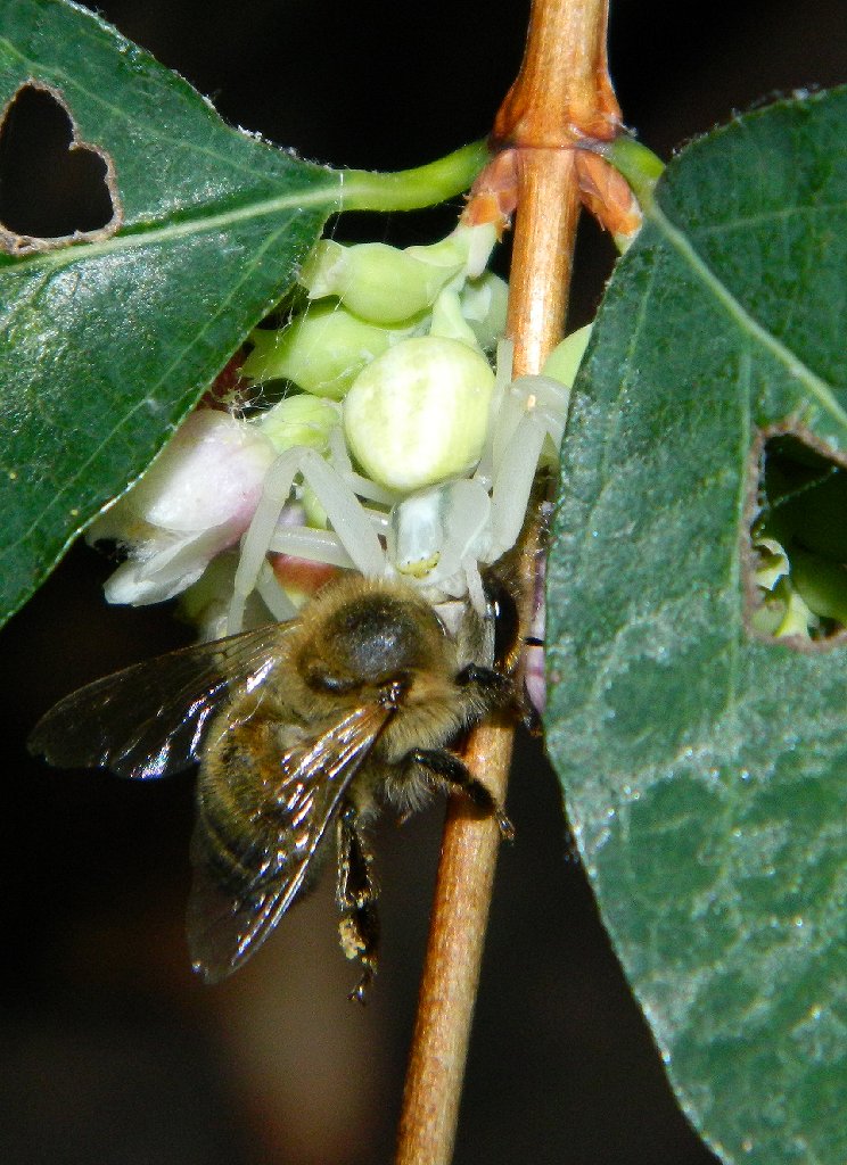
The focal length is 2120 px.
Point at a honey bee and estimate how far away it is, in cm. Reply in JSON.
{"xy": [295, 750], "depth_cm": 6.0}
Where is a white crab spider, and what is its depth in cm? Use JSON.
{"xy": [411, 520], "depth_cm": 6.0}
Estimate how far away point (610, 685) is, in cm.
4.9
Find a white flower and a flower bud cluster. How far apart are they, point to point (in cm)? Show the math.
White flower: at (186, 506), depth ≈ 6.0 cm
Flower bud cluster: at (337, 383), depth ≈ 6.1 cm
Offset in the image plane ≈ 0.6 cm
Depth offset = 6.1 - 6.0 = 0.1 cm
Total distance = sqrt(offset in the image plane^2 + depth offset^2) = sqrt(0.6^2 + 0.1^2) = 0.6 cm
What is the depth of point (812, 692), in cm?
4.9
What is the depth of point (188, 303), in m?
0.056
